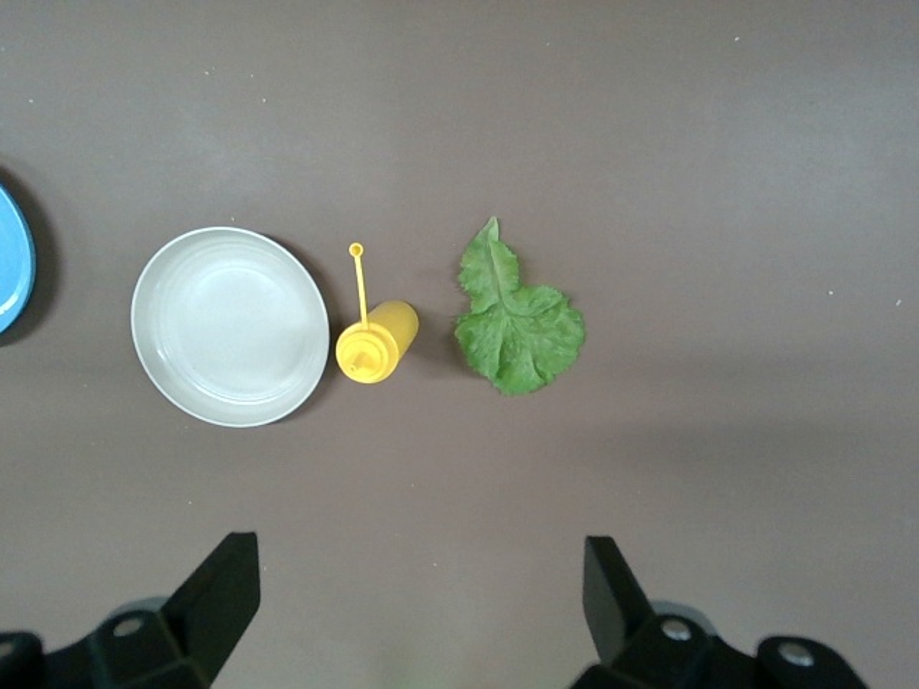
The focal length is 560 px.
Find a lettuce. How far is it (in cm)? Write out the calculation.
Pixel: (521, 333)
Endpoints: (461, 267), (556, 374)
Apparent size = √((556 - 461)² + (374 - 267)²) = 143 px
True size ≈ 14.1 cm
Depth = focal length · true size / apparent size = 560 · 14.1 / 143 = 55.2 cm
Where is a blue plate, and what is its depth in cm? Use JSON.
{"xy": [17, 250], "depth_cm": 54.3}
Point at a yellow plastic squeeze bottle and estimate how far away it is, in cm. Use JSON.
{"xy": [371, 348], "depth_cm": 40.5}
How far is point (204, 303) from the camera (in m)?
0.556
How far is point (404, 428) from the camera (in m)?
0.581
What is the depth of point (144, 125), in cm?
52.8
